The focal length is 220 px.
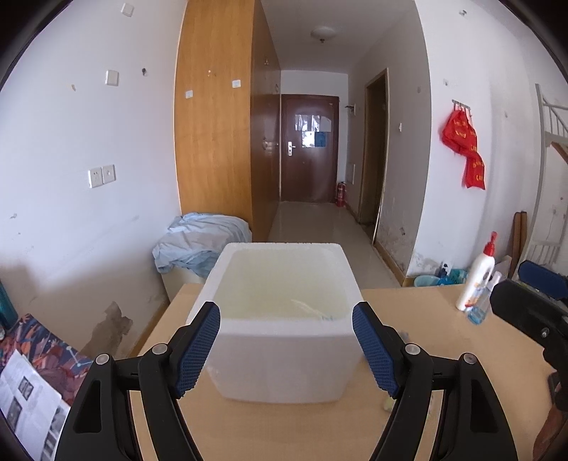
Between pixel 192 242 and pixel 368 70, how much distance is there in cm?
292.8

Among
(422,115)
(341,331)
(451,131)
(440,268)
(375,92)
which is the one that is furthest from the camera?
(375,92)

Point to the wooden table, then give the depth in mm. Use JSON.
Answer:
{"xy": [445, 331], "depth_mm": 333}

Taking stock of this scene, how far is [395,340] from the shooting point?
0.076 m

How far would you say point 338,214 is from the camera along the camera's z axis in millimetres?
3355

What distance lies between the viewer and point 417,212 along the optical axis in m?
1.446

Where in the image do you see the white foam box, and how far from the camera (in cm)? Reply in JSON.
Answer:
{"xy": [280, 362], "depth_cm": 19.1}

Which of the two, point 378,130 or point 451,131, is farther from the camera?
point 378,130

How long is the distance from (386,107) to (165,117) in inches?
80.22

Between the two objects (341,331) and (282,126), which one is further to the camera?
(282,126)

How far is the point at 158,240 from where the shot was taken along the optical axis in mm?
1283

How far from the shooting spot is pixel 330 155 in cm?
361.6

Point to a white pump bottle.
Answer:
[476, 280]

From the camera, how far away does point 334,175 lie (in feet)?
12.368

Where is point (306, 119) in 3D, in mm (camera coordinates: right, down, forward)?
(374, -2237, 3347)

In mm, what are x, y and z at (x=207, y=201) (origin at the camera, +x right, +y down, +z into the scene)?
(-583, -343, 1539)

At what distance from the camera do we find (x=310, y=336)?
0.567 feet

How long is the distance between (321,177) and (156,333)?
12.604ft

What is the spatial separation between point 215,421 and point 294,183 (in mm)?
3917

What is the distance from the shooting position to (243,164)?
1415 mm
